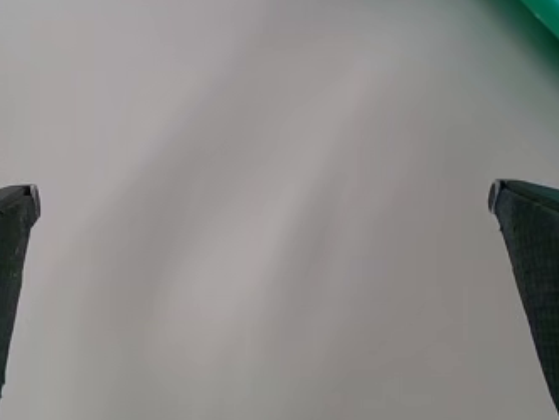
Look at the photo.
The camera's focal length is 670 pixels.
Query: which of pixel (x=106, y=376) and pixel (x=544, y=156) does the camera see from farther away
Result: Pixel (x=544, y=156)
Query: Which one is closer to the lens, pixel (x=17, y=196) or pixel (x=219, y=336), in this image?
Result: Pixel (x=17, y=196)
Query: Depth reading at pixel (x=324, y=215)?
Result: About 0.172 meters
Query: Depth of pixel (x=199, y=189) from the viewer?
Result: About 0.177 meters
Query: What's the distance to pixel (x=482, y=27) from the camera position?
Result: About 0.214 meters
